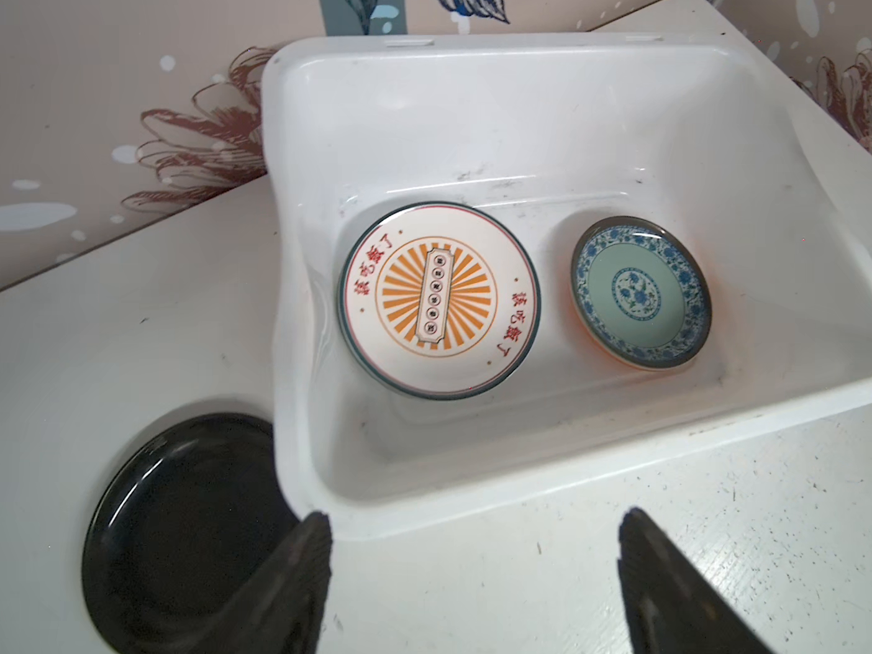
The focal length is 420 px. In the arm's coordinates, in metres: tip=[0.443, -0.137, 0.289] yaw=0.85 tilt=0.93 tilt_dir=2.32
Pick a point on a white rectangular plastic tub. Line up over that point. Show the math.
White rectangular plastic tub: pixel (590, 451)
Spot straight below the gripper: (436, 519)
Error right in the picture ~ 0.085 m
Error up in the picture ~ 0.031 m
Picture right, in the arm's axes = (cos(yaw), sin(yaw)) = (cos(0.85), sin(0.85)) = (0.660, 0.751)
Picture up, in the arm's axes = (-sin(yaw), cos(yaw)) = (-0.751, 0.660)
Move = error right * picture right + error up * picture up = 0.085 * (0.660, 0.751) + 0.031 * (-0.751, 0.660) = (0.033, 0.084) m
Target = tip + move = (0.443, -0.137) + (0.033, 0.084) = (0.476, -0.053) m
Distance to move = sqrt(0.033**2 + 0.084**2) = 0.090 m
Lined up to begin with (within 0.02 m)? 0.090 >= 0.02, so no
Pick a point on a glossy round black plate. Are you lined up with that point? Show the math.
Glossy round black plate: pixel (184, 539)
Spot straight below the gripper: (436, 519)
Error right in the picture ~ -0.172 m
Error up in the picture ~ -0.013 m
Picture right, in the arm's axes = (cos(yaw), sin(yaw)) = (cos(0.85), sin(0.85)) = (0.660, 0.751)
Picture up, in the arm's axes = (-sin(yaw), cos(yaw)) = (-0.751, 0.660)
Move = error right * picture right + error up * picture up = -0.172 * (0.660, 0.751) + (-0.013) * (-0.751, 0.660) = (-0.104, -0.138) m
Target = tip + move = (0.443, -0.137) + (-0.104, -0.138) = (0.339, -0.275) m
Distance to move = sqrt((-0.104)**2 + (-0.138)**2) = 0.173 m
Lined up (within 0.02 m)? 0.173 >= 0.02, so no
